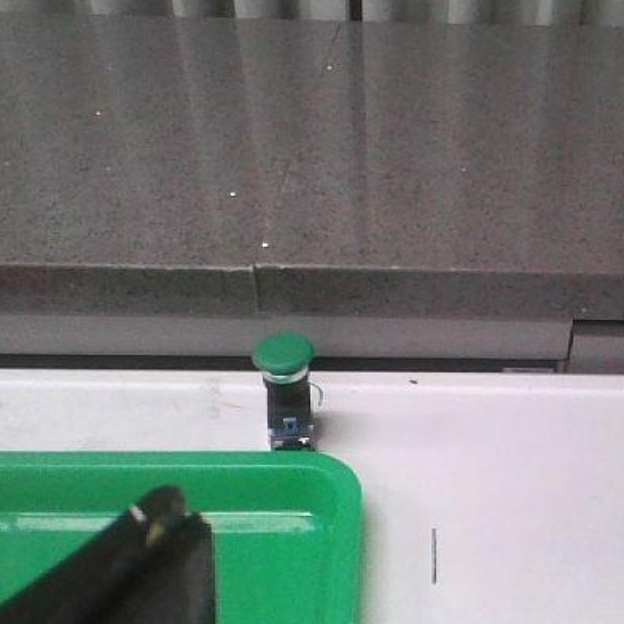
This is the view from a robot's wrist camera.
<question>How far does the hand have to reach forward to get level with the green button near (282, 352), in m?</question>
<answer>0.355</answer>
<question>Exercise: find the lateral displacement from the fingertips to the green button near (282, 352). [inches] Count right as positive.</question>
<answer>-3.5</answer>
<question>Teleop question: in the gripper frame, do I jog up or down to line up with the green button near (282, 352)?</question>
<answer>down</answer>
